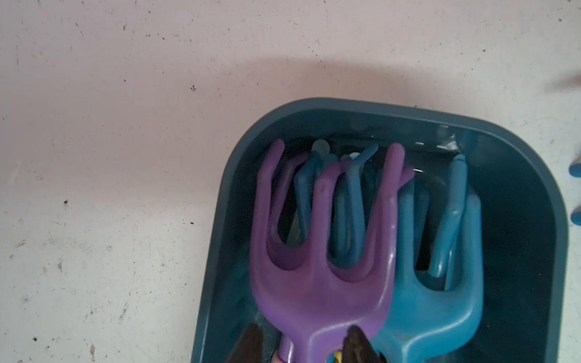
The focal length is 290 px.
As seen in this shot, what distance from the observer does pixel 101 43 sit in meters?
0.224

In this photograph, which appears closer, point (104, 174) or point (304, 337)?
point (304, 337)

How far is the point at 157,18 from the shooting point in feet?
0.723

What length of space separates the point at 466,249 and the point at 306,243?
0.078 m

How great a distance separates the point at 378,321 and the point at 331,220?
5.1 cm

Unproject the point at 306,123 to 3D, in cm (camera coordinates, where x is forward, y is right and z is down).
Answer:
(15.6, 0.9, -3.0)

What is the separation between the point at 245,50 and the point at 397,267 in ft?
0.566

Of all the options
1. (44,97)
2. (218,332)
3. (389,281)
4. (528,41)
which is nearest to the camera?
(389,281)

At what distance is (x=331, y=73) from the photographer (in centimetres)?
20.5

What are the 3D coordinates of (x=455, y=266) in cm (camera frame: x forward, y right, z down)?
(14.1, 8.3, 4.0)

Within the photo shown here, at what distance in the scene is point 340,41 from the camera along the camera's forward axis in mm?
205

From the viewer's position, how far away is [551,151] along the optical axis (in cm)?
18.7

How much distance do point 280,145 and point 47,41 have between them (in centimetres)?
21.5

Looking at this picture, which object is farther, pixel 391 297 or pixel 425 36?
pixel 425 36

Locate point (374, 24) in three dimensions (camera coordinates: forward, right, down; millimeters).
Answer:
(203, 60, -106)

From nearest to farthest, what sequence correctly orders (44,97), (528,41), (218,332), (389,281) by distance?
(389,281), (218,332), (528,41), (44,97)

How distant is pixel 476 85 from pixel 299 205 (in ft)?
0.487

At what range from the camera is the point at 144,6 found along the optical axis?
0.222 metres

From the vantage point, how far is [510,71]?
19.3 centimetres

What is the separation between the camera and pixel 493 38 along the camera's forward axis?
0.639 ft

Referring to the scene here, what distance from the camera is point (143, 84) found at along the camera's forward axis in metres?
0.219

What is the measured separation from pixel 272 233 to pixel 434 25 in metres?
0.177

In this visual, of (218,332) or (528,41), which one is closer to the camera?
(218,332)
